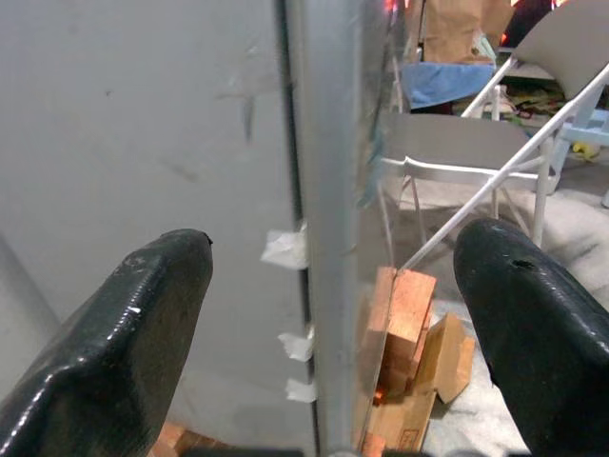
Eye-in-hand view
Input: Need to know the nearer one: pixel (191, 169) or pixel (270, 57).
A: pixel (270, 57)
B: pixel (191, 169)
Output: A
Input: Find the depth of pixel (260, 106).
A: 44 cm
B: 24 cm
Output: B
Input: Camera distance of pixel (194, 164)?
A: 29 cm
B: 15 cm
Output: A
Input: Depth reading at pixel (265, 150)?
A: 45 cm
B: 26 cm
C: 78 cm
Output: B
Input: Looking at this photo, what's the depth of pixel (449, 432)?
A: 83 cm
B: 57 cm
Output: A
